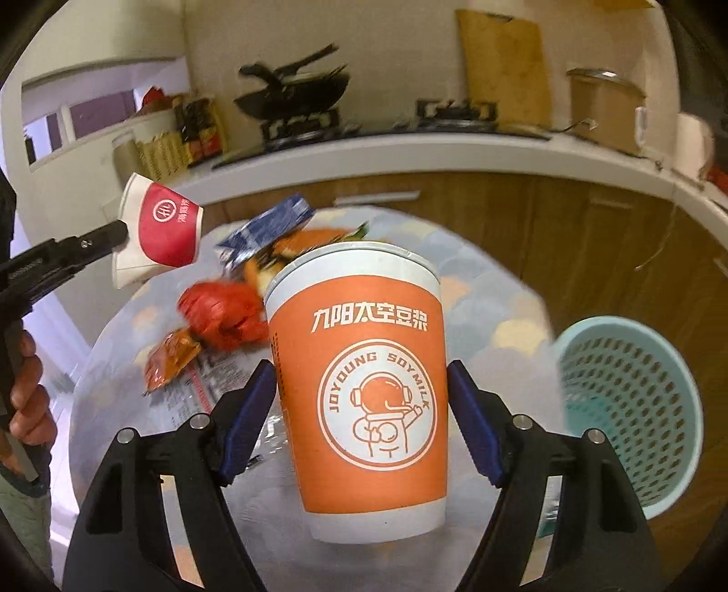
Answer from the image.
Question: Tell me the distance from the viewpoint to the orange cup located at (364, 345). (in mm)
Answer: 96 mm

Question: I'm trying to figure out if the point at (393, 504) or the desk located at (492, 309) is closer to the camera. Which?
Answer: the point at (393, 504)

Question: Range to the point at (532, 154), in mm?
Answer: 364 mm

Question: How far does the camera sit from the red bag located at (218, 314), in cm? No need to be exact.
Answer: 22 cm

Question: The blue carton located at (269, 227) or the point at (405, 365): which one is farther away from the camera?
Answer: the blue carton located at (269, 227)

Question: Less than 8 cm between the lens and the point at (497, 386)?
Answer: no

